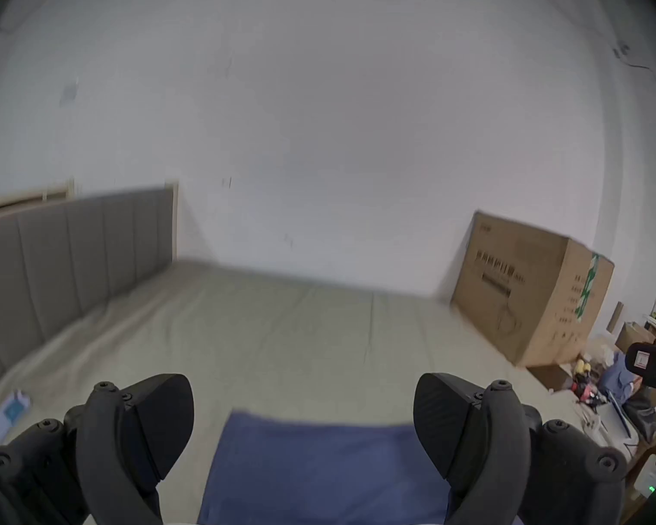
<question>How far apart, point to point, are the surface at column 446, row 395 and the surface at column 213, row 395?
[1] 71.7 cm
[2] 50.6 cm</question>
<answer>[2]</answer>
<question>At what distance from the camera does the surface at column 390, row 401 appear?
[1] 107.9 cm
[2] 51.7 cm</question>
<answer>[2]</answer>
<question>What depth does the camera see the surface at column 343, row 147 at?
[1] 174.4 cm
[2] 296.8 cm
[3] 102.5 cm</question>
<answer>[3]</answer>
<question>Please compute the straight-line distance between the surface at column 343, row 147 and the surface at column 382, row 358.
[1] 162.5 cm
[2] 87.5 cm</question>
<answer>[2]</answer>
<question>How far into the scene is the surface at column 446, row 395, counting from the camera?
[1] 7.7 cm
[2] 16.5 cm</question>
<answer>[1]</answer>
